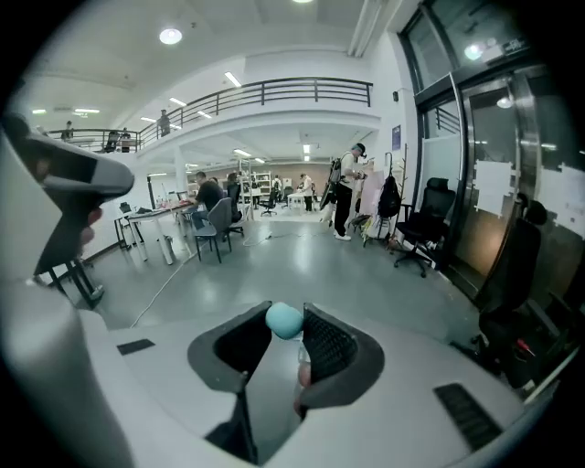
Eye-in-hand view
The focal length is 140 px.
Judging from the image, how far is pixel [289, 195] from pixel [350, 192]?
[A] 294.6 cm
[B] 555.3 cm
A

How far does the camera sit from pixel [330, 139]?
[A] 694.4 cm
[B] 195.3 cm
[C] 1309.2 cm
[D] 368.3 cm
D

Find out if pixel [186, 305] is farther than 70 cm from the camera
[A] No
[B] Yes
B

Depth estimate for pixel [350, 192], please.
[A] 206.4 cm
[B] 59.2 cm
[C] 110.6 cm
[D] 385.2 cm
A

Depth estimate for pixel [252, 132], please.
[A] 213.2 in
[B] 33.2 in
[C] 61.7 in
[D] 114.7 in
D

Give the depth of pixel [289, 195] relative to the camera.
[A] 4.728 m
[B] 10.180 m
A

